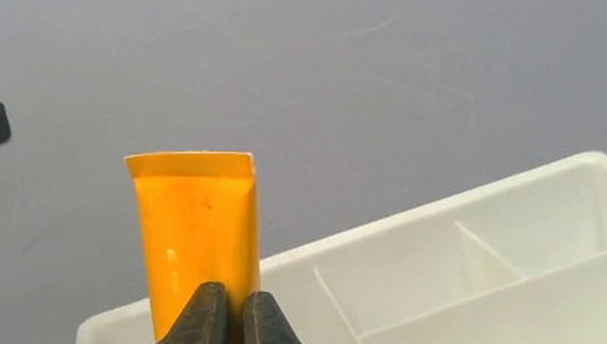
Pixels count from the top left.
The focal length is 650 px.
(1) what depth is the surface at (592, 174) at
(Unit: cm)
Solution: 27.5 cm
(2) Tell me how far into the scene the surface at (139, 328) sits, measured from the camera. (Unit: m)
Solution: 0.246 m
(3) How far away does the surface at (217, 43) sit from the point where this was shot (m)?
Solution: 0.471 m
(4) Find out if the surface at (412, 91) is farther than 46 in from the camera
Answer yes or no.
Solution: No
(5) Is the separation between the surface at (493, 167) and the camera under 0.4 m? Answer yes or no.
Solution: No
